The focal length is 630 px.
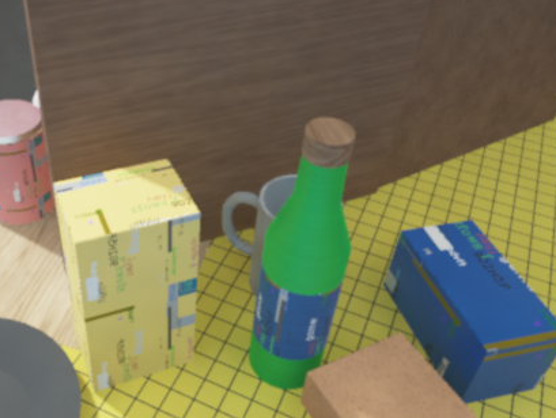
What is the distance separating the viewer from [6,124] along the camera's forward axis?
561mm

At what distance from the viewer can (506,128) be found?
822 millimetres

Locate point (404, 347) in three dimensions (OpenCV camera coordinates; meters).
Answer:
(0.097, 0.108, 0.514)

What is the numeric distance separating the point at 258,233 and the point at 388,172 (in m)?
0.233

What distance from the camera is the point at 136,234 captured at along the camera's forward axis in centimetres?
40.1

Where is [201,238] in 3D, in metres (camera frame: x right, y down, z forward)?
(-0.077, 0.030, 0.625)

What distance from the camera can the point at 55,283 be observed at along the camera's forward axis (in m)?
0.566

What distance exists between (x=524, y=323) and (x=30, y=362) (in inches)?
15.14

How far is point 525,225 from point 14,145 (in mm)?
531

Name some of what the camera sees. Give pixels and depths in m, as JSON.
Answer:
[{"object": "bottle", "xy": [303, 262], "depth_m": 0.425}, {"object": "can", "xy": [12, 161], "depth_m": 0.560}, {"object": "box", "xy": [385, 411], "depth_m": 0.468}]

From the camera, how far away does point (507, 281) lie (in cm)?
54.0

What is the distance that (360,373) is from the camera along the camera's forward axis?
49.0 cm

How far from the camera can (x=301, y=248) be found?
1.386 feet

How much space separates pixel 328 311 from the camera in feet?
1.528
